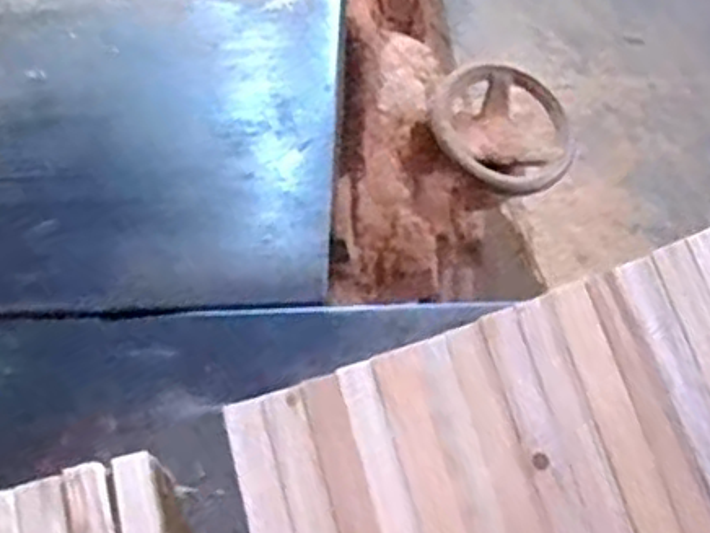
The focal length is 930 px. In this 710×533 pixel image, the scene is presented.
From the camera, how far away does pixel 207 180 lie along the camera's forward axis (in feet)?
1.740

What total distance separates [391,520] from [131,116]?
0.288 metres

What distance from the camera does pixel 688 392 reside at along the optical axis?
388 millimetres

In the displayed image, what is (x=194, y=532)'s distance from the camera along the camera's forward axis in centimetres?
45.4

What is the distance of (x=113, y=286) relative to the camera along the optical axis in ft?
1.691

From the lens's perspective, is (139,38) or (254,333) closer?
(254,333)

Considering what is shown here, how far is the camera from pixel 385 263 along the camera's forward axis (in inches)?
23.44

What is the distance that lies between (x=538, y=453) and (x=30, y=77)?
372 mm

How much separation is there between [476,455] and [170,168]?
24.8 centimetres

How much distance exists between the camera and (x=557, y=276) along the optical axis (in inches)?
51.00

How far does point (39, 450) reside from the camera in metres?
0.476

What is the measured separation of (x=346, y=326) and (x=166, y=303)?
0.314 feet

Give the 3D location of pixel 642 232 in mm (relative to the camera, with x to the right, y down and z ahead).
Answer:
(408, -49, 1279)

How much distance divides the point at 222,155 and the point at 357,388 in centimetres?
18.1

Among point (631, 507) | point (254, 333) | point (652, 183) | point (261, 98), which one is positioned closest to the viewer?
point (631, 507)

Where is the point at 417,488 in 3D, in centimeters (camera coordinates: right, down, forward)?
(2.7, 9.5, 39.7)

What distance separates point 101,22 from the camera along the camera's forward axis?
58.4cm

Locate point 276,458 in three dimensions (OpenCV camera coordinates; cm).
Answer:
(-3.3, 8.2, 40.8)

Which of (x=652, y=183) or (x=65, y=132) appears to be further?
(x=652, y=183)

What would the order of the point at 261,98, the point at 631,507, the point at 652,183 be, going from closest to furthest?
the point at 631,507
the point at 261,98
the point at 652,183

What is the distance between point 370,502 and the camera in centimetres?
39.8

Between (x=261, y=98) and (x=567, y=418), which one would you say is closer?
(x=567, y=418)

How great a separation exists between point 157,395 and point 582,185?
0.929m
